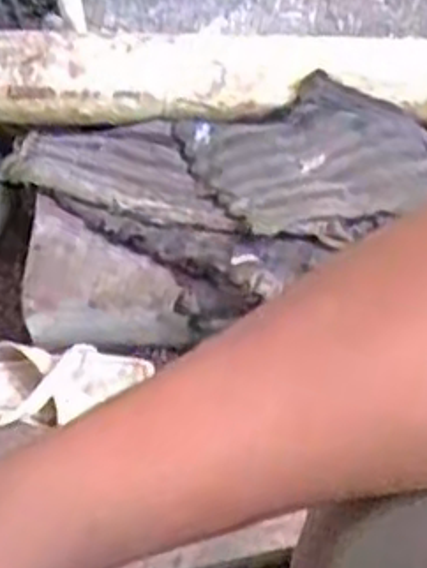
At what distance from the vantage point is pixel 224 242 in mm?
909

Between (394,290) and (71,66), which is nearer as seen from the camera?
(394,290)

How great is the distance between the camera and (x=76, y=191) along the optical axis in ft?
3.214

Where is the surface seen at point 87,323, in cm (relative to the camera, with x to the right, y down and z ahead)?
(-11.3, 3.6, 91.6)

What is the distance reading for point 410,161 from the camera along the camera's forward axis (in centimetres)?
96.6

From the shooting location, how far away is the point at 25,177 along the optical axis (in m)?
1.018

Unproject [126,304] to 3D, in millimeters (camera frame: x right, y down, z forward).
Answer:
(-77, 18, 904)

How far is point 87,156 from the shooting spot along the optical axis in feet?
3.319

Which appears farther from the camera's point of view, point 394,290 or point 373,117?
point 373,117

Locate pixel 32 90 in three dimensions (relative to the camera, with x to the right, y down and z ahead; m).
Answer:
(-0.179, -0.191, 1.028)

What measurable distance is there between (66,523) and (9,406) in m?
0.661

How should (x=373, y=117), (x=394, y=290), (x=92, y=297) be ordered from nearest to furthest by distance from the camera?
(x=394, y=290) → (x=92, y=297) → (x=373, y=117)

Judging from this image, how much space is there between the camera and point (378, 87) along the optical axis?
99.4 cm

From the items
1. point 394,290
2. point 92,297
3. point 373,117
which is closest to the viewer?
point 394,290

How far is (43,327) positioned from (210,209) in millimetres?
186

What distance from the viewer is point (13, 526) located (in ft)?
0.837

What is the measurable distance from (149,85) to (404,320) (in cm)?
80.6

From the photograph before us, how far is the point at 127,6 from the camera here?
1.132 m

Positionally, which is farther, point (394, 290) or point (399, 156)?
point (399, 156)

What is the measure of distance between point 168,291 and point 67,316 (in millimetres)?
96

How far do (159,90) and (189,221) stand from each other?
16.0 centimetres

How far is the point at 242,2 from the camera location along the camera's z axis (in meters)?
1.123

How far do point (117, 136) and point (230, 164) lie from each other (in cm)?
12.9
